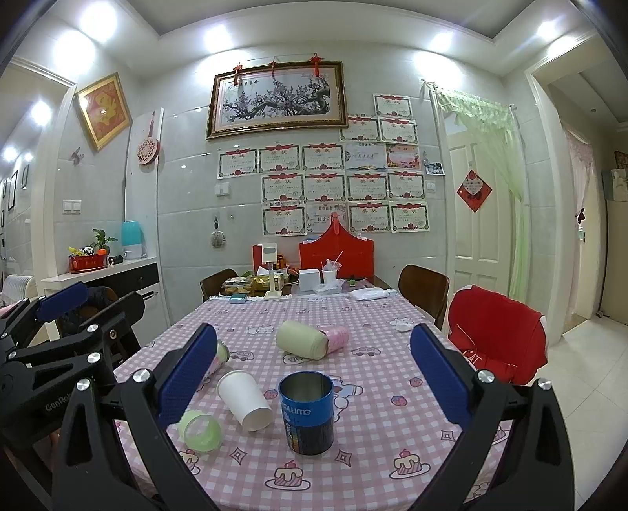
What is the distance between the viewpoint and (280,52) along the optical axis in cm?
133.6

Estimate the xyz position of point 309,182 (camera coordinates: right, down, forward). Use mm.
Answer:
(-21, -459, 1460)

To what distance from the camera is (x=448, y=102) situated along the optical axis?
1337 mm

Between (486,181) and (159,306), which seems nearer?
(159,306)

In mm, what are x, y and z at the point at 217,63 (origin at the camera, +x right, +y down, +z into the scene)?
(-748, -1522, 1350)

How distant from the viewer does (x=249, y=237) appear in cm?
150.3

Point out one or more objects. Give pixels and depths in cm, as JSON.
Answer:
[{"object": "pink cup", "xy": [334, 337], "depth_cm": 52.6}]

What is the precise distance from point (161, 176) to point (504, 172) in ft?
8.662

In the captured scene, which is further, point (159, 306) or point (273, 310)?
point (159, 306)

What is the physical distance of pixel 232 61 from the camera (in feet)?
4.420

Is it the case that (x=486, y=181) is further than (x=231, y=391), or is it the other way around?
(x=486, y=181)

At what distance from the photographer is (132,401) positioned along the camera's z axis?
5.2 centimetres

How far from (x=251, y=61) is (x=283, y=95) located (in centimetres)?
46.2

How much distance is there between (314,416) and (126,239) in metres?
1.736

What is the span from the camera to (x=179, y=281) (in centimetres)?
154.5

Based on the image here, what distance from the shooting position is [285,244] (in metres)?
1.504

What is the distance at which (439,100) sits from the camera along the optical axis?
1.346m

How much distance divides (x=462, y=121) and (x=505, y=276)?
139.8cm
